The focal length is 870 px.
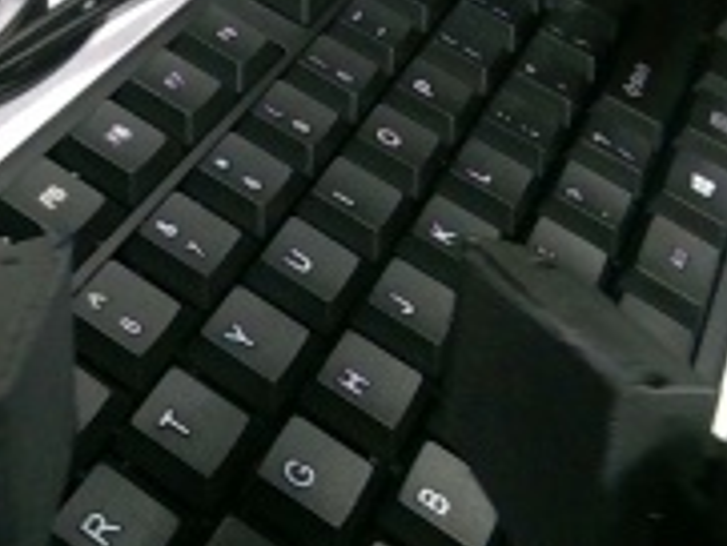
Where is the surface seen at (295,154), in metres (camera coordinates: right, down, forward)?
(-0.014, -0.023, 0.168)

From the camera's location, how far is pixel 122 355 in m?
0.131

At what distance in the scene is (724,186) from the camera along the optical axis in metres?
0.203

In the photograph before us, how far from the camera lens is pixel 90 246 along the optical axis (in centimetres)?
14.2

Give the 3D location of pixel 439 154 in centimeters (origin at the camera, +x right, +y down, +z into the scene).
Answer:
(1.4, -2.4, 18.1)

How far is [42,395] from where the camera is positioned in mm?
77

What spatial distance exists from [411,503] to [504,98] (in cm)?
9.7

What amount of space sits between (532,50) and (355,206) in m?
0.072

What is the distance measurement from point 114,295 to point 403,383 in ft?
0.160

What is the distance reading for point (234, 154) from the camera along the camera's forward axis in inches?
6.29

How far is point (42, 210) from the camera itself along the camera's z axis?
13.8 centimetres

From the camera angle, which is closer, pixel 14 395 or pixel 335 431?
pixel 14 395

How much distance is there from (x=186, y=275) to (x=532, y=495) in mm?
75

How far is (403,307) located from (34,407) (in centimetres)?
8.8

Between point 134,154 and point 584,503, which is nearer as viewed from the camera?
point 584,503

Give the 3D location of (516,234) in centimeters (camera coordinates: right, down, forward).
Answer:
(2.8, -0.8, 17.9)

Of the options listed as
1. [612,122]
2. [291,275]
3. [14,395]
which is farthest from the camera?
[612,122]

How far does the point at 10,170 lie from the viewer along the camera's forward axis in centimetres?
14.5

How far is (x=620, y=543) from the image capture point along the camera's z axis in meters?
0.076

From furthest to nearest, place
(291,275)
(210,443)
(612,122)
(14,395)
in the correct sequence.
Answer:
(612,122)
(291,275)
(210,443)
(14,395)

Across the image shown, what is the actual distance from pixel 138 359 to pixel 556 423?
71mm

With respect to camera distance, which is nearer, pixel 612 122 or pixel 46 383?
pixel 46 383

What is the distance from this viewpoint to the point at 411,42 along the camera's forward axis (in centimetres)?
19.9
